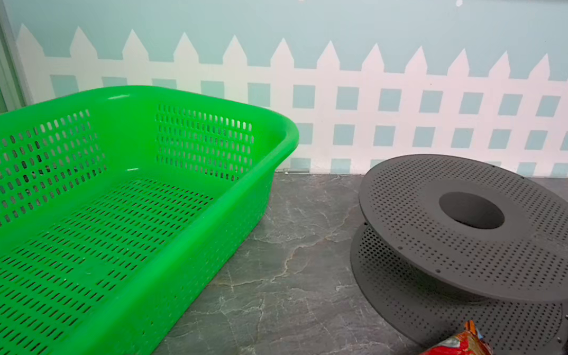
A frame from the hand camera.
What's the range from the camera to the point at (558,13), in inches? 17.0 in.
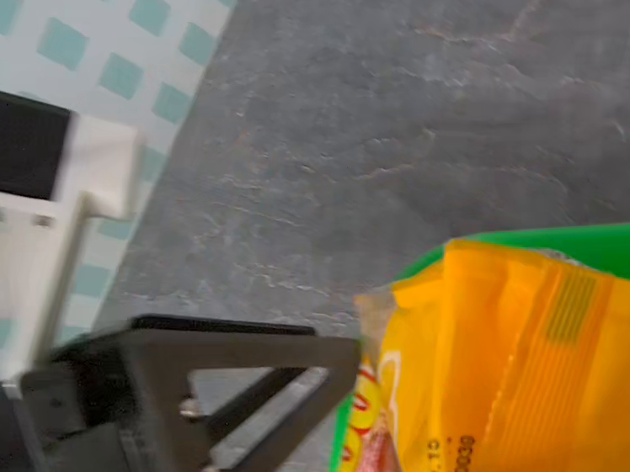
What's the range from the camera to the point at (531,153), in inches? 12.6 in.
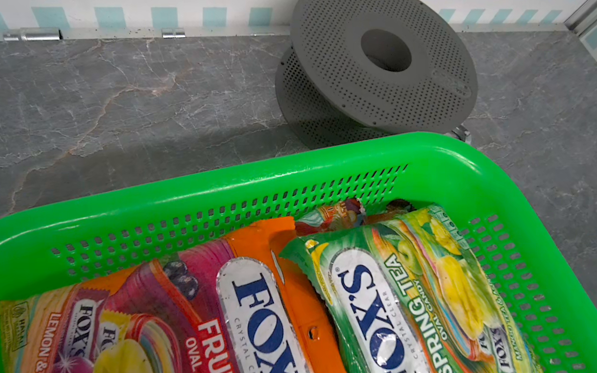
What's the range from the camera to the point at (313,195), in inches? 9.1 in.
